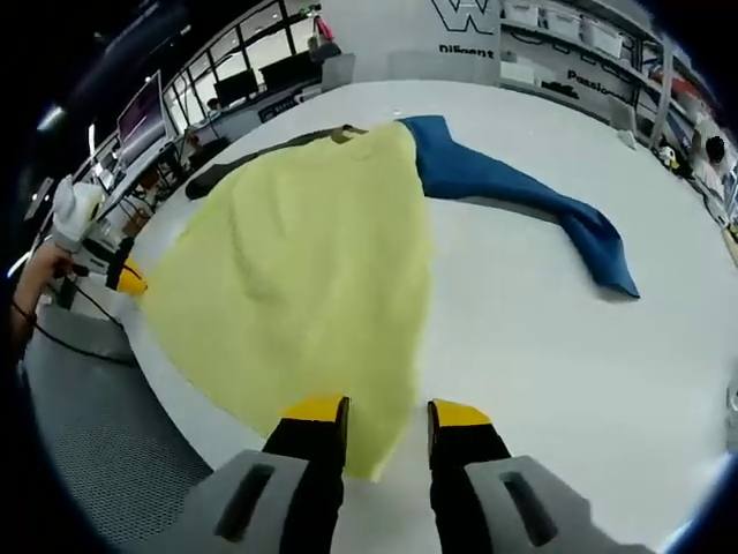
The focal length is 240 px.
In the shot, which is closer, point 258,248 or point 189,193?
point 258,248

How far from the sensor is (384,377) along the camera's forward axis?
0.419ft

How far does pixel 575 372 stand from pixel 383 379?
0.398ft

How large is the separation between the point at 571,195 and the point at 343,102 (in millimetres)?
636

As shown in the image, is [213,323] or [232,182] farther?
[232,182]

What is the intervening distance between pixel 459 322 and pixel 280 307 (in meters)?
0.12

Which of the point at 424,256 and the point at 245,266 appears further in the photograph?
the point at 245,266

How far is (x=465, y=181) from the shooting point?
203 millimetres

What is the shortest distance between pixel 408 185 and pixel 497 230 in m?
0.09

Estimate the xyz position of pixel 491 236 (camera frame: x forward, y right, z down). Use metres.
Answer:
(0.178, 0.087, -0.043)

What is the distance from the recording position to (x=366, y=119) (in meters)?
0.39

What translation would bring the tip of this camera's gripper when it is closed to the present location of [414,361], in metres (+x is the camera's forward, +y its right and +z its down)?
(0.003, 0.006, -0.015)

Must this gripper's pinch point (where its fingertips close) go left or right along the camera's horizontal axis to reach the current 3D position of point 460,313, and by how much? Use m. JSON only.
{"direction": "right", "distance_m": 0.037}

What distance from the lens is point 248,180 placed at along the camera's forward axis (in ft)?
0.89

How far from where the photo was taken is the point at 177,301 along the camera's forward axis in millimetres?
182

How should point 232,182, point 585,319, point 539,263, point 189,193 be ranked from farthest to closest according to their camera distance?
point 189,193
point 232,182
point 539,263
point 585,319

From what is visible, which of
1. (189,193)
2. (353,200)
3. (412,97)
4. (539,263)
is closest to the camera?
(539,263)

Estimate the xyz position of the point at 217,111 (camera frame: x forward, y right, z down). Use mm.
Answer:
(1685, -1855, -1995)

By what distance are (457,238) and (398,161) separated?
0.12 meters

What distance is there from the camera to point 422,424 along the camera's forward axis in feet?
0.36

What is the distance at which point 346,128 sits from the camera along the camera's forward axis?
34.5 centimetres

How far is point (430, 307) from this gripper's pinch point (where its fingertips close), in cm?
5.2

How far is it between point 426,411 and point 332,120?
21.01 inches

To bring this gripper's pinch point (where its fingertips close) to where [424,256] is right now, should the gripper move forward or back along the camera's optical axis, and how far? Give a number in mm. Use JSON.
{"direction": "forward", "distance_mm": 41}

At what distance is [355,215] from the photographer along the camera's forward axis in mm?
204

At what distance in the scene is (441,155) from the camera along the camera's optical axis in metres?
0.23

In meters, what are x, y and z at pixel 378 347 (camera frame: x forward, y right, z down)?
(0.137, -0.002, 0.034)
